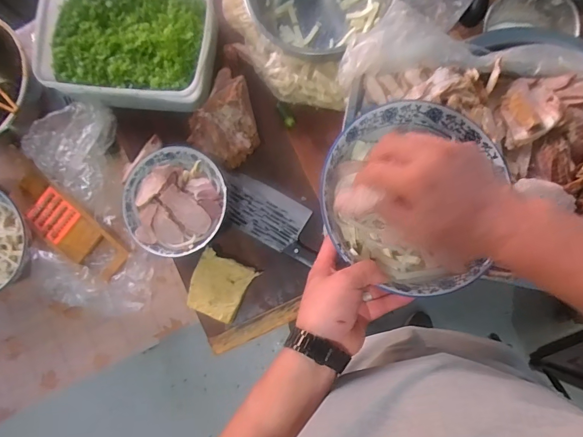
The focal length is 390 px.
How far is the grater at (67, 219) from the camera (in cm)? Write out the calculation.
Endpoints: (18, 184), (124, 266)
Physical span ≈ 27.0 cm
Span in the image = √((124 - 18)² + (266 - 184)²) = 134 px
Depth = focal length · physical span / span in the image = 390 · 27.0 / 134 = 78.6 cm
